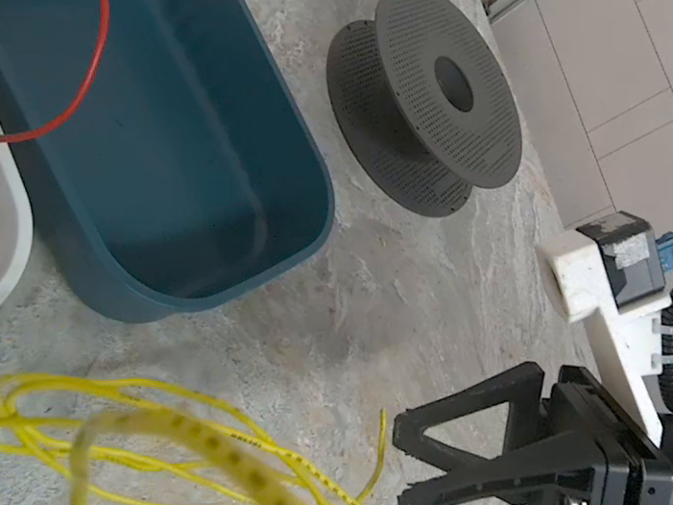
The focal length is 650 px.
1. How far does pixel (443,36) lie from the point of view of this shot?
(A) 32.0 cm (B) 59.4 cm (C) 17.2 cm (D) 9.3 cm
(B)
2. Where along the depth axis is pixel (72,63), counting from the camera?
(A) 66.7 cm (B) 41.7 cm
(B)
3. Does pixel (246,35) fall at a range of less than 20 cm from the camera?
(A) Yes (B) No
(B)
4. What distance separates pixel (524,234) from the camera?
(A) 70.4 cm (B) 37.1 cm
(A)
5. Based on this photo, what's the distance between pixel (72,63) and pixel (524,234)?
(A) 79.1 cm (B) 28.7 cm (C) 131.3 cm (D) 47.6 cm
(D)
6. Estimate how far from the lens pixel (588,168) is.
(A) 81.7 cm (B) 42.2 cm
(A)
